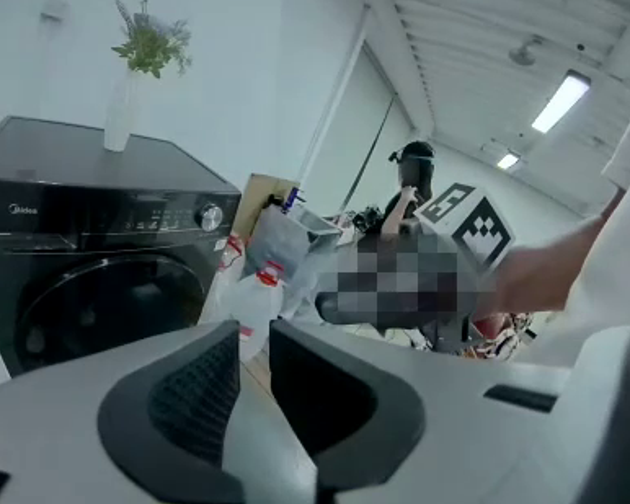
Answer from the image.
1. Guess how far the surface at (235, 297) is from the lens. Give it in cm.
About 115.1 cm.
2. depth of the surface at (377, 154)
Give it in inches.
About 147.3 in.
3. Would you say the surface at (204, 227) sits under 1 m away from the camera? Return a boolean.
True
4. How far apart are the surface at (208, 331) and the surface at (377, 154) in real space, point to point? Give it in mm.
About 4101 mm.
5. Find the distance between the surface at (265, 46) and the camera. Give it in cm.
About 108.4 cm.
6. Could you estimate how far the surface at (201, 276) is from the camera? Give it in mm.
About 656 mm.
